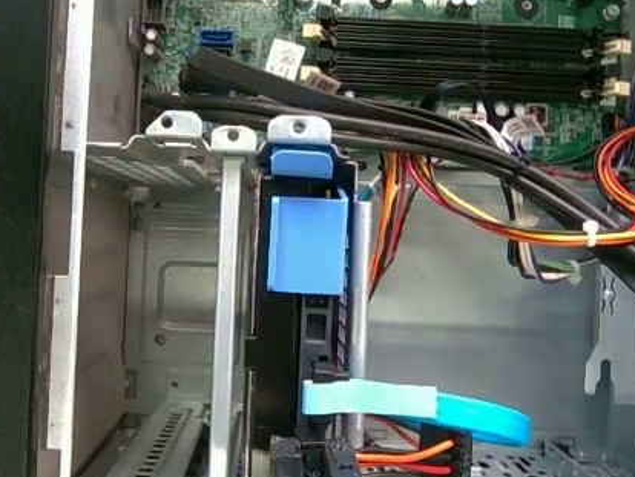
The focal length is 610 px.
In this picture, how far from the camera is the point at (48, 370)?
[A] 30 cm
[B] 123 cm
[C] 61 cm
[D] 15 cm
Answer: D
I need to know which of the disk near (309, 312) and the point at (17, 353) is farther from the camera.
[A] the disk near (309, 312)
[B] the point at (17, 353)
Answer: A
How far is the point at (192, 282) from the disk near (309, 312)?
[A] 34 cm
[B] 7 cm
[C] 16 cm
Answer: C
Work out how far the point at (195, 430) is from the camera's viewpoint.
[A] 27 cm
[B] 43 cm
Answer: A
